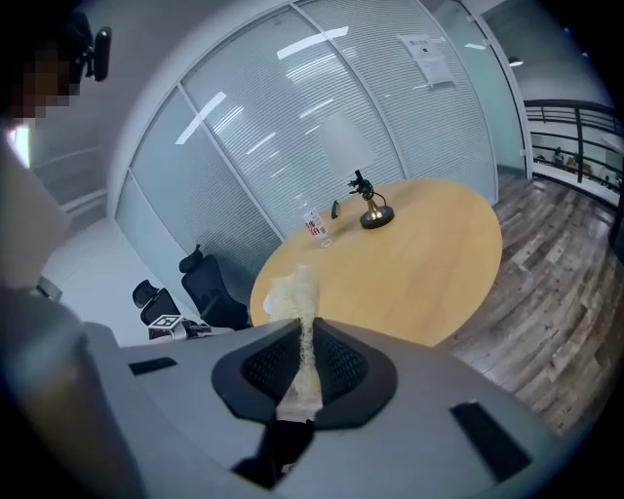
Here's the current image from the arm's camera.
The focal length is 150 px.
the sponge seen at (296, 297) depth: 0.11 m
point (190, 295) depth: 1.17 m
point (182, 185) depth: 1.03 m
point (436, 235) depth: 0.31 m
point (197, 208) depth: 1.14 m
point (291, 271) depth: 0.59 m
